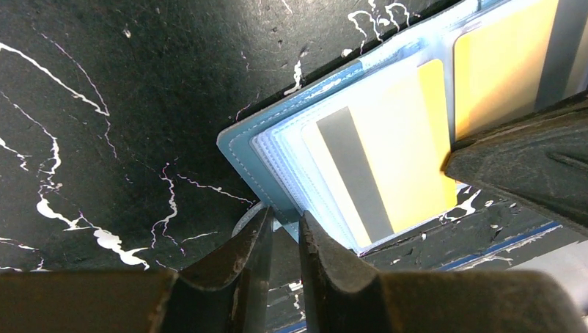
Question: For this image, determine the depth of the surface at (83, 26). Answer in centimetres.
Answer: Measured from the camera, the surface at (83, 26) is 8.2 centimetres away.

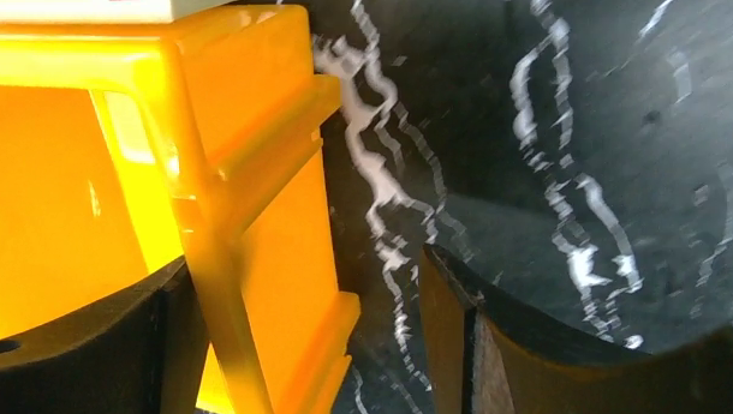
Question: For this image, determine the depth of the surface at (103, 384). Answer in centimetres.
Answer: Measured from the camera, the surface at (103, 384) is 7.5 centimetres away.

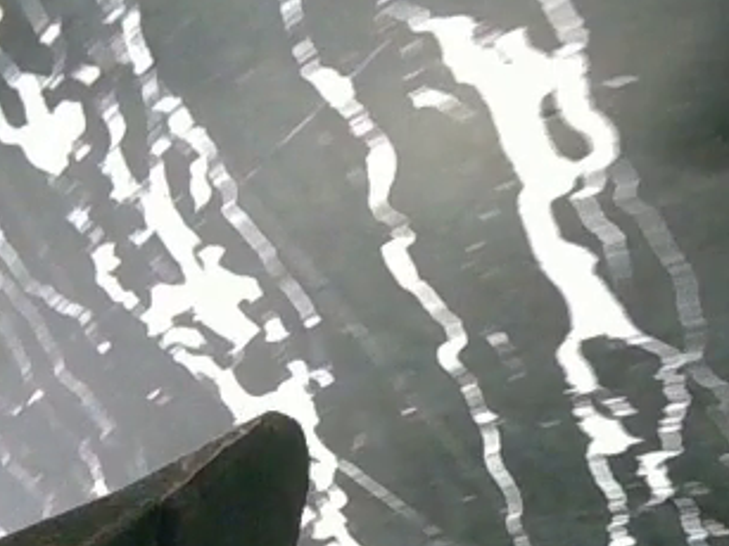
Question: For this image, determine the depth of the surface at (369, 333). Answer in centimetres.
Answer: Measured from the camera, the surface at (369, 333) is 22.7 centimetres away.

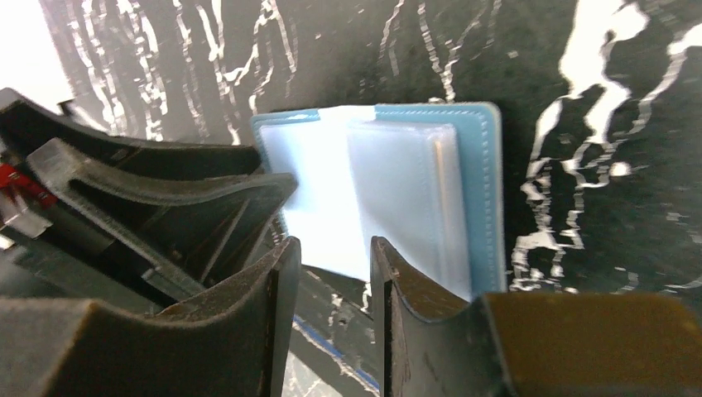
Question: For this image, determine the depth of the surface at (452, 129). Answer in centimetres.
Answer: Measured from the camera, the surface at (452, 129) is 13.4 centimetres away.

